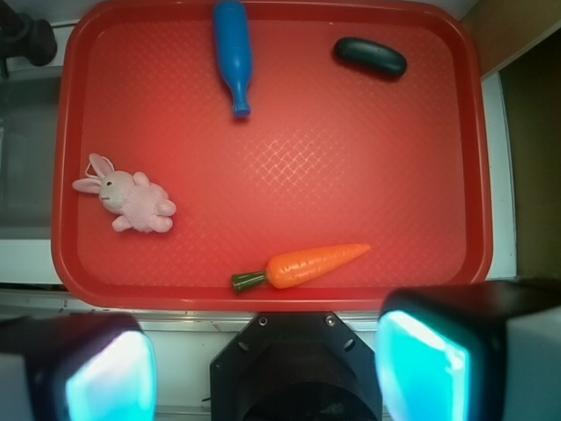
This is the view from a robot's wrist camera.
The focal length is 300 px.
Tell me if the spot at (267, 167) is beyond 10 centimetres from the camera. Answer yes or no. yes
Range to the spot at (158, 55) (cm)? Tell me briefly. 28.1 centimetres.
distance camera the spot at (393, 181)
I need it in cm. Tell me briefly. Close to 28.1 centimetres.
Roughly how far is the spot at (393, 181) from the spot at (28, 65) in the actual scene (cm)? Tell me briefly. ~38.7 centimetres
